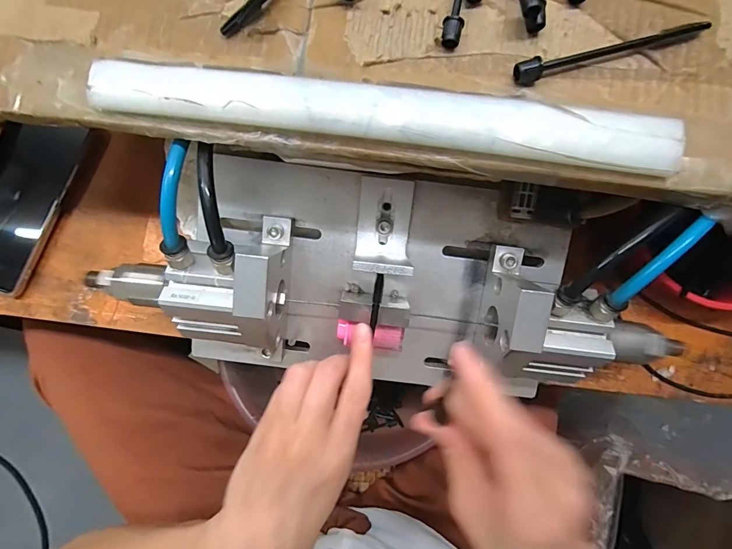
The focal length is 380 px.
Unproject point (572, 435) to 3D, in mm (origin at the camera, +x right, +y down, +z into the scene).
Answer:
(339, 265, 618)

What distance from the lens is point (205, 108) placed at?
0.614ft

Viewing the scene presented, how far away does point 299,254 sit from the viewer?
28.5 cm

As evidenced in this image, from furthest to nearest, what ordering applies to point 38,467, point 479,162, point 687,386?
point 38,467 > point 687,386 > point 479,162

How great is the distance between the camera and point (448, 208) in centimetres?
27.8

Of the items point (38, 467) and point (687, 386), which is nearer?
point (687, 386)

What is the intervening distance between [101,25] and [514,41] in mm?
225

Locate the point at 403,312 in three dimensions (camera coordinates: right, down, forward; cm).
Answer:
(2.6, 2.6, 25.9)

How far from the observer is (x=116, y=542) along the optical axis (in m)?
0.27

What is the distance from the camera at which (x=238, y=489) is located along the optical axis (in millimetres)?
216

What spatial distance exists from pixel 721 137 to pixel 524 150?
0.10 metres

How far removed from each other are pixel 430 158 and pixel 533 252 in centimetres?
13.3

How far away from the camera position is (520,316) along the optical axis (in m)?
0.22

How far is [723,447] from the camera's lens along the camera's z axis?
47.68 inches

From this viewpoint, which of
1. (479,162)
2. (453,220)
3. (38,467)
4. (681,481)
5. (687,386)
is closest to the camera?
(479,162)

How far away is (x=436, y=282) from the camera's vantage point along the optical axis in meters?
0.29

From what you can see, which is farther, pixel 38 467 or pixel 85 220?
pixel 38 467

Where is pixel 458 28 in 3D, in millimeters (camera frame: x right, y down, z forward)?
(48, -126, 192)

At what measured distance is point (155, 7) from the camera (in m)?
0.21

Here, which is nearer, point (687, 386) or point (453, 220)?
point (453, 220)

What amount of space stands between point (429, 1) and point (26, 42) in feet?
0.73

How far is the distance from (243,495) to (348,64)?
0.796 feet

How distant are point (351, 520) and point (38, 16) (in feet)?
1.44
